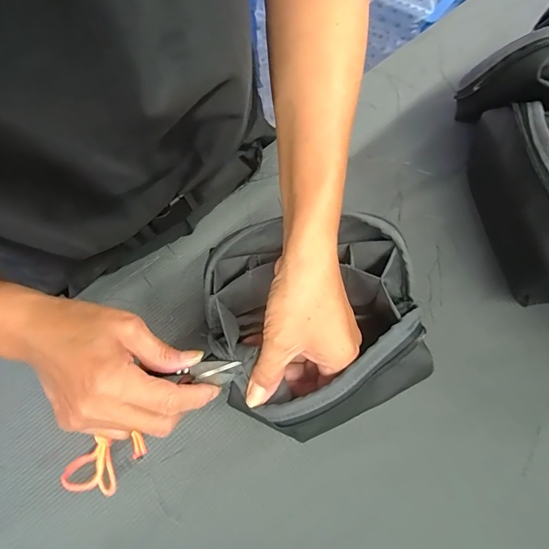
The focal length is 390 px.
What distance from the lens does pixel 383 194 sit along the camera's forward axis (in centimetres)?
41.5

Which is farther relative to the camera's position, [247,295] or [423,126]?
[423,126]

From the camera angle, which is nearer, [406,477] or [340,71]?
[340,71]

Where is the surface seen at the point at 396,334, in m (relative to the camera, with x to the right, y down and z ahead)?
(0.078, 0.039, 0.249)

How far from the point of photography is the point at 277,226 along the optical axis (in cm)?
31.4

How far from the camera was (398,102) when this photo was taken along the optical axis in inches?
18.29

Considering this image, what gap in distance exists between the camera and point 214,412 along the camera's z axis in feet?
1.096

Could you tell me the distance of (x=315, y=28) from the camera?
23.9cm

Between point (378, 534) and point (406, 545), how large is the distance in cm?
2.3

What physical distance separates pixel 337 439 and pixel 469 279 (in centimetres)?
19.5

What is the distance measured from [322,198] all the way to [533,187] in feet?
0.561

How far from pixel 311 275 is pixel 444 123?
0.332 meters

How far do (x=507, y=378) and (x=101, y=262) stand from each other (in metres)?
0.371

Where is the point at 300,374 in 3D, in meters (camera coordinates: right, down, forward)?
(0.019, 0.074, 0.284)

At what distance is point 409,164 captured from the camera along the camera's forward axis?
1.410 ft

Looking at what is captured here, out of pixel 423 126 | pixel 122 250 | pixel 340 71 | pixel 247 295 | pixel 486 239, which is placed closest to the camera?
pixel 340 71

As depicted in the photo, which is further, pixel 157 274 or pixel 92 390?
pixel 157 274

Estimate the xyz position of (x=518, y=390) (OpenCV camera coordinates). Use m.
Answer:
(0.214, 0.102, 0.339)

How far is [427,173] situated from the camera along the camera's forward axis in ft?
1.387

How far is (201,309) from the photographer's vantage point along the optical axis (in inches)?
14.69

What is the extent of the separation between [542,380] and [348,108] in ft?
0.958

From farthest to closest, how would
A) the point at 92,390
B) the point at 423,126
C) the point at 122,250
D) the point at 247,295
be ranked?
the point at 423,126
the point at 122,250
the point at 247,295
the point at 92,390

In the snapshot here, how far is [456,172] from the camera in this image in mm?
419
